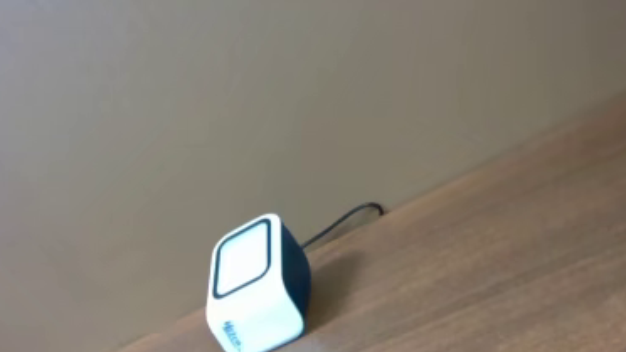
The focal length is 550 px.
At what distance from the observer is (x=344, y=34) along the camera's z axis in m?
0.565

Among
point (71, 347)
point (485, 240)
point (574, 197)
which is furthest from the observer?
point (71, 347)

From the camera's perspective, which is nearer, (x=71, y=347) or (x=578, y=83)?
(x=578, y=83)

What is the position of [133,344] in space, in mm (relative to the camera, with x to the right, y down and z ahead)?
(-239, 228, 764)

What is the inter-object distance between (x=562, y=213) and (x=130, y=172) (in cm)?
47.9

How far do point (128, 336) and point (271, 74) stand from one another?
1.392 feet

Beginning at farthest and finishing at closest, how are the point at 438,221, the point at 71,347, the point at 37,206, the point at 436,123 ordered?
1. the point at 71,347
2. the point at 37,206
3. the point at 436,123
4. the point at 438,221

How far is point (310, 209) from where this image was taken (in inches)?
25.83

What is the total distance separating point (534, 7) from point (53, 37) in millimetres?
493

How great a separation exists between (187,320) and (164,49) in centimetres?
33.9

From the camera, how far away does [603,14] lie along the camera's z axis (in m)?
0.519

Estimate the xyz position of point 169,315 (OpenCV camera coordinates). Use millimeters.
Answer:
(-188, 186, 748)

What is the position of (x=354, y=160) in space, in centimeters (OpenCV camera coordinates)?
(4.9, -1.7, 62.2)

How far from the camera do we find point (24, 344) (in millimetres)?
800

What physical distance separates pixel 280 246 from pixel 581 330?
29.6cm

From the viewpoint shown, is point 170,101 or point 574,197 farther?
point 170,101

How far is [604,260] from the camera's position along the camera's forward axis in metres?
0.352

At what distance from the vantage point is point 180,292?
73.0cm

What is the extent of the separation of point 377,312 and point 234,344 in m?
0.148

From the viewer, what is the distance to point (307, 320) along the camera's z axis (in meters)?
0.531

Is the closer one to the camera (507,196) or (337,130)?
(507,196)

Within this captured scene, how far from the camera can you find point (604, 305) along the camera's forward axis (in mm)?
319

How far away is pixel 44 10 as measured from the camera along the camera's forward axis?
1.964 feet
